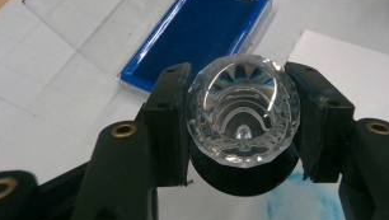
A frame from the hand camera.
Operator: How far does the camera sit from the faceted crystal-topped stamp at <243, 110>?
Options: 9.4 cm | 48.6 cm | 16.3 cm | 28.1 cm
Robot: 9.4 cm
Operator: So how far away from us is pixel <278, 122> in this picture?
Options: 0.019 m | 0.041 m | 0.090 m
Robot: 0.090 m
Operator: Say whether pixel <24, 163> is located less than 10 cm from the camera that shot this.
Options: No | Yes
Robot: No
